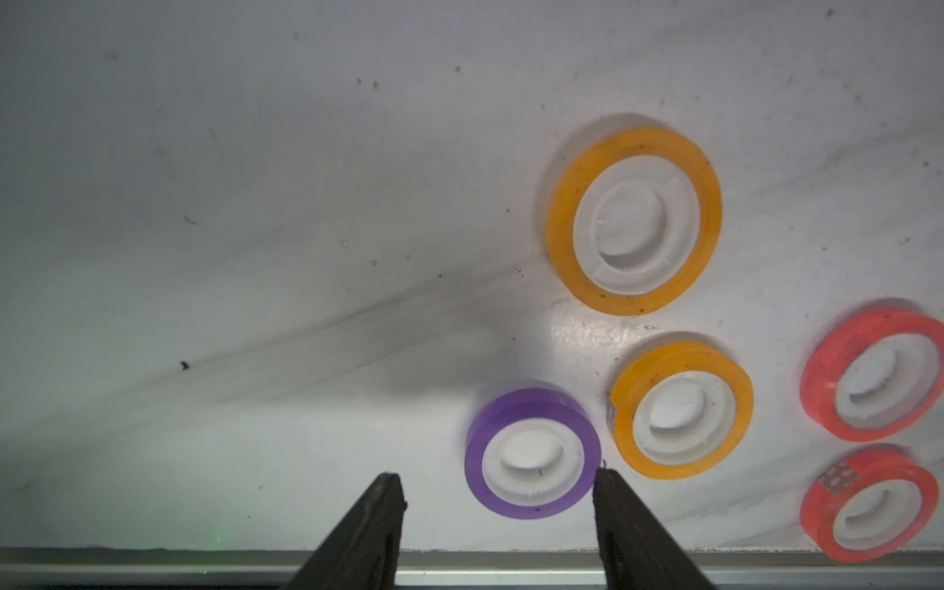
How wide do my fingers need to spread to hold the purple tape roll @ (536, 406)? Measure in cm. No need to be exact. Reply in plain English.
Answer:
About 5 centimeters, judging by the image.
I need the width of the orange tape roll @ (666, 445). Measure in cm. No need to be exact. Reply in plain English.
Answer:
About 6 centimeters across.
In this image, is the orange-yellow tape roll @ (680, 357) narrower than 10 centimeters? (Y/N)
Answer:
Y
